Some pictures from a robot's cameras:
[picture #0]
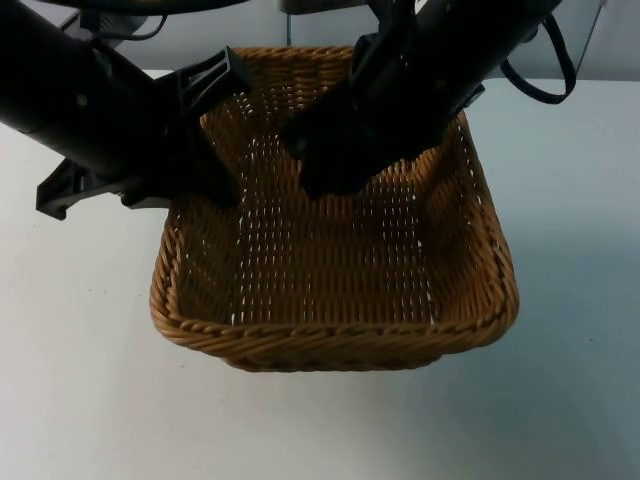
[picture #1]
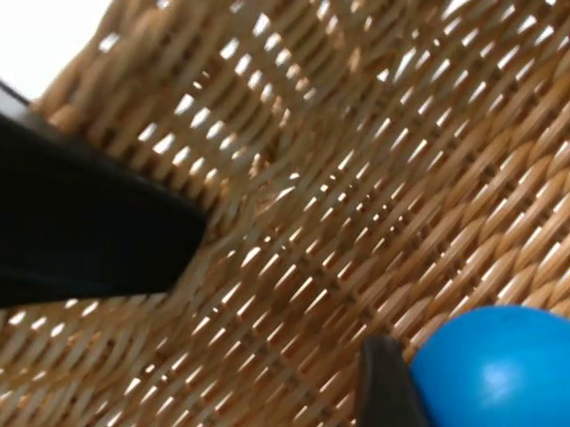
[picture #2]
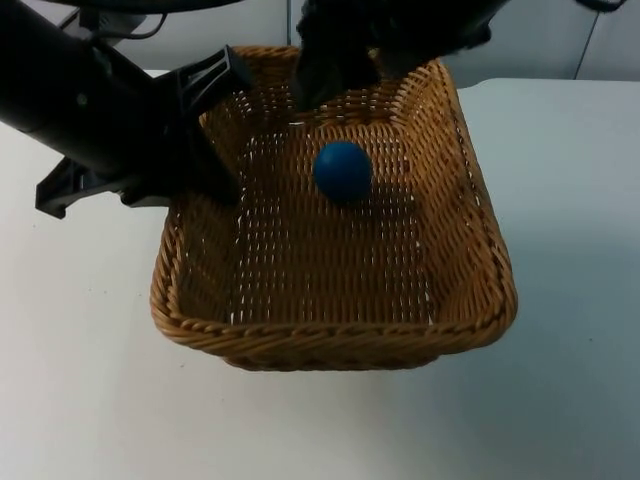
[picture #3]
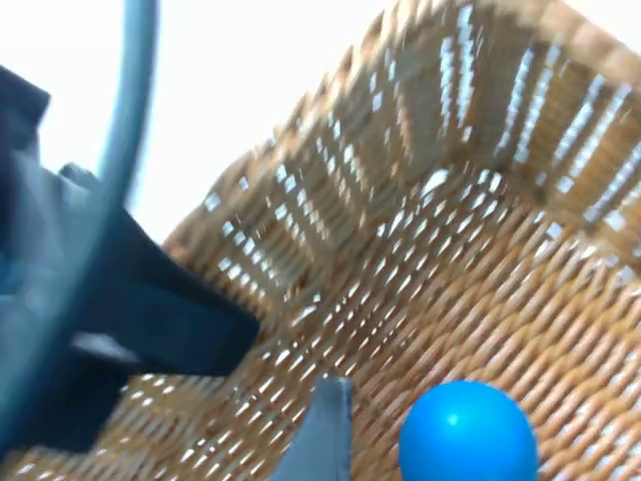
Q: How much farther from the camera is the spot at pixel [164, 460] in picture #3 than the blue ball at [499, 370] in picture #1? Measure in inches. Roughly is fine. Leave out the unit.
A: 5
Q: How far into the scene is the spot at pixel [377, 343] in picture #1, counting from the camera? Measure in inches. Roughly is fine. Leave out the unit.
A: 4
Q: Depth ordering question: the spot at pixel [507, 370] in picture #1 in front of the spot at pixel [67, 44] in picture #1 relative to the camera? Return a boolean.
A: true
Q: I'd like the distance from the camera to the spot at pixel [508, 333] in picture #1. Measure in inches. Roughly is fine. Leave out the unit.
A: 4
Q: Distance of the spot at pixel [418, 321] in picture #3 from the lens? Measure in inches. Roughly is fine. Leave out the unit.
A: 9
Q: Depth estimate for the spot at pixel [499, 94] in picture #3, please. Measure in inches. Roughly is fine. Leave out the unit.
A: 8
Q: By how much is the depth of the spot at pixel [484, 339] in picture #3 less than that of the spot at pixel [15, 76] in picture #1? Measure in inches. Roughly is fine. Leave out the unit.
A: 2
